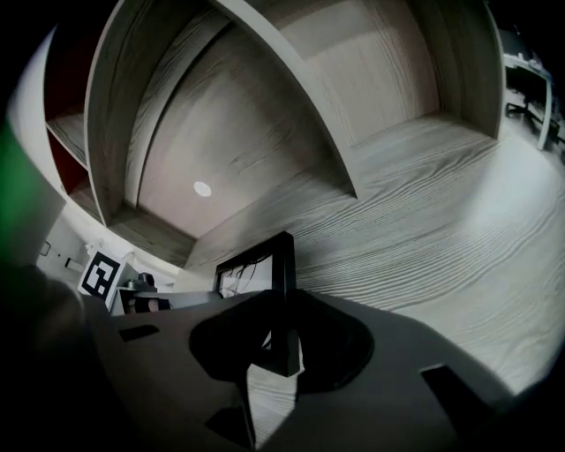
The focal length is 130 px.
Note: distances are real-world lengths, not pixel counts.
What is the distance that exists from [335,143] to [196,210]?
414 mm

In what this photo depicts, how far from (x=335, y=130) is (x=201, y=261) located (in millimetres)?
431

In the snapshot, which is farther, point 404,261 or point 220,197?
point 220,197

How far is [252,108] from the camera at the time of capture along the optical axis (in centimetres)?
17.1

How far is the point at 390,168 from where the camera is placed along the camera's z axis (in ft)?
0.46

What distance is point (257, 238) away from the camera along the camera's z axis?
0.24 metres

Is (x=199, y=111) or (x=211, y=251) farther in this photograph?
(x=211, y=251)

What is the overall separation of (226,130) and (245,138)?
0.126 feet

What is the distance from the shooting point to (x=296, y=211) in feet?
0.69

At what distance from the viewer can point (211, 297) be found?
0.479 feet

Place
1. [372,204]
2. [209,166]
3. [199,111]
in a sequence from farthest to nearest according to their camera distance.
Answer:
[209,166], [199,111], [372,204]

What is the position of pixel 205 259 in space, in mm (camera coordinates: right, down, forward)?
(-224, 100, 344)

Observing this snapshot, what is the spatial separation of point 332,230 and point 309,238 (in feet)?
0.10

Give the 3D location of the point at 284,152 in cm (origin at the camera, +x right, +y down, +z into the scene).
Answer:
(0.2, -13.6, 23.1)

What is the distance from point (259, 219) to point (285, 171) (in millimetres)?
112

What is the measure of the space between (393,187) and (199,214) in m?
0.47

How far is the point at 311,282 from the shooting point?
136 mm

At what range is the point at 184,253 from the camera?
467mm

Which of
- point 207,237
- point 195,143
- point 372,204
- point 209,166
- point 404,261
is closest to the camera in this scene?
point 404,261

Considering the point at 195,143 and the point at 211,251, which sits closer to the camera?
the point at 195,143

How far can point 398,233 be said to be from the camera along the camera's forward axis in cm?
10.3

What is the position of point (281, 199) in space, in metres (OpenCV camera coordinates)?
(-0.004, -0.049, 0.254)

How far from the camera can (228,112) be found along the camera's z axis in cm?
17.3
